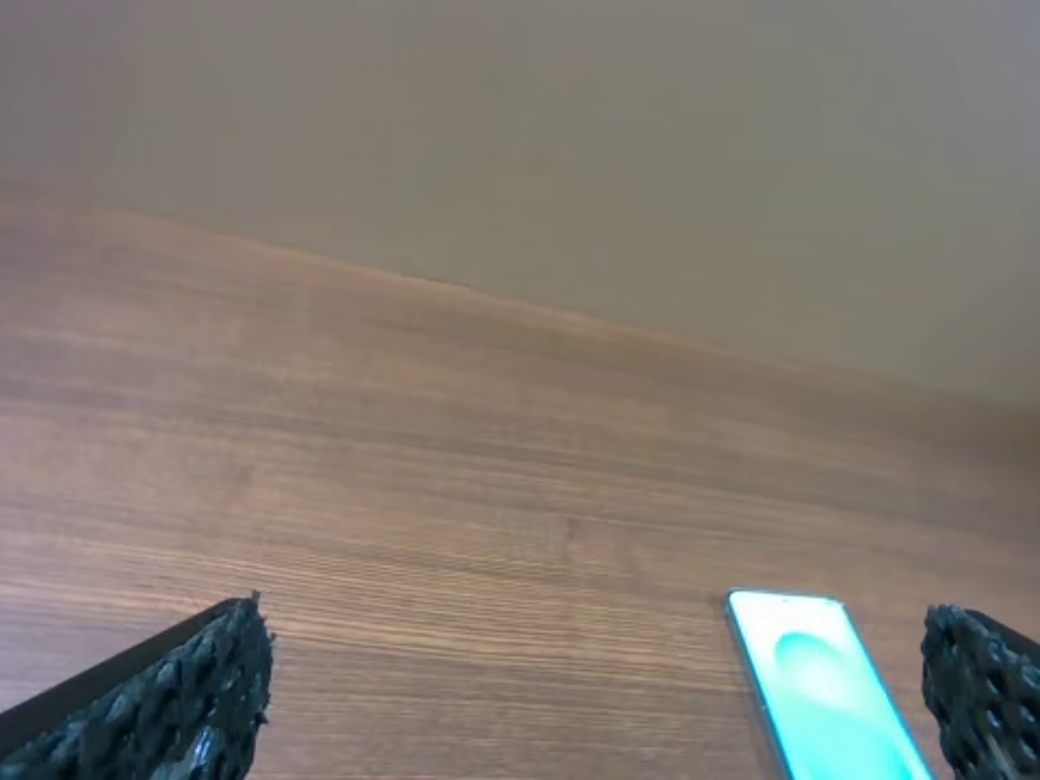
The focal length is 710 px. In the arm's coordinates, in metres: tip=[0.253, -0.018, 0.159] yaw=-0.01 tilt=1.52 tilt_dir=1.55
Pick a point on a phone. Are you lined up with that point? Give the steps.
Phone: pixel (841, 737)
Where the gripper would land, going straight down: below the image
Offset right in the image: about 0.159 m
Offset up in the image: about 0.131 m
Image right, in the arm's axes = (cos(yaw), sin(yaw)) = (cos(-0.01), sin(-0.01)) = (1.000, -0.010)
Image up, in the arm's axes = (-sin(yaw), cos(yaw)) = (0.010, 1.000)
Move = offset right * image right + offset up * image up = 0.159 * (1.000, -0.010) + 0.131 * (0.010, 1.000) = (0.160, 0.129) m
Target = tip + move = (0.253, -0.018) + (0.160, 0.129) = (0.413, 0.111) m
Length of the move = sqrt(0.160^2 + 0.129^2) = 0.206 m
Lined up (within 0.02 m)? 0.206 >= 0.02, so no
